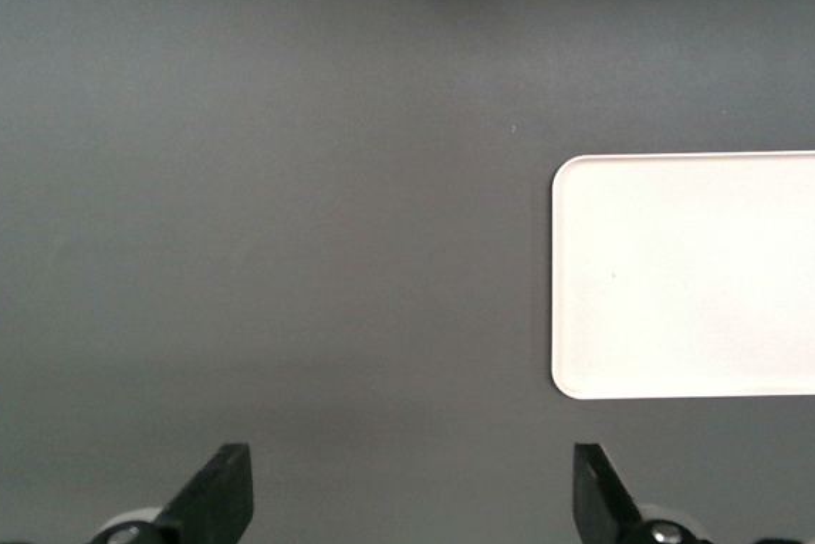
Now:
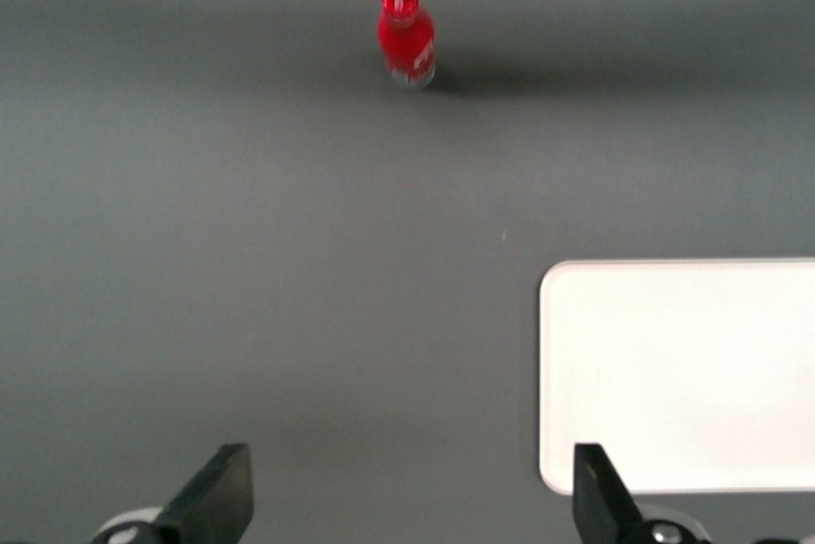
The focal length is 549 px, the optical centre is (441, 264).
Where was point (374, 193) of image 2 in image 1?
[374, 84]
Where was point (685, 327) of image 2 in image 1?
[707, 225]
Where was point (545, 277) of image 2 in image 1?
[558, 173]
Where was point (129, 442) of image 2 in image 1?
[127, 353]
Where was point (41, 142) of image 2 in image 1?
[15, 34]
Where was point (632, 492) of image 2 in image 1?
[648, 399]
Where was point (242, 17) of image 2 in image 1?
out of view
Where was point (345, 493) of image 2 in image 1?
[350, 403]
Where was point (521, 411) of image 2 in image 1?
[533, 316]
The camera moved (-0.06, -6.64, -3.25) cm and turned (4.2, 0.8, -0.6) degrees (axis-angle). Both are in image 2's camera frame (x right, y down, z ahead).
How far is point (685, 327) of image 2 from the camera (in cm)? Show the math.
Same point in image 1: (707, 225)
Lens distortion: small
With the camera's turn undone = (707, 225) rotated by (-4.2, -0.8, 0.6) degrees = (697, 268)
Parallax in y = 268 − 327 = -59 px
Pixels from centre = 268 − 264 = 4 px
Depth = (focal length × move down − pixels from centre × move ahead) ÷ parallax = (549 × (-6.64) − 4 × (-3.25)) ÷ (-59) = (-3645.36 − (-13)) ÷ (-59) = -3632.36 ÷ (-59) = 61.6 cm
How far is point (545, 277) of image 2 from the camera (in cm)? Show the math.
Same point in image 1: (558, 173)
Lens distortion: small
With the camera's turn undone = (558, 173) rotated by (-4.2, -0.8, 0.6) degrees = (550, 215)
Parallax in y = 215 − 277 = -62 px
Pixels from centre = 215 − 264 = -49 px
Depth = (focal length × move down − pixels from centre × move ahead) ÷ parallax = (549 × (-6.64) − (-49) × (-3.25)) ÷ (-62) = (-3645.36 − 159.25) ÷ (-62) = -3804.61 ÷ (-62) = 61.4 cm
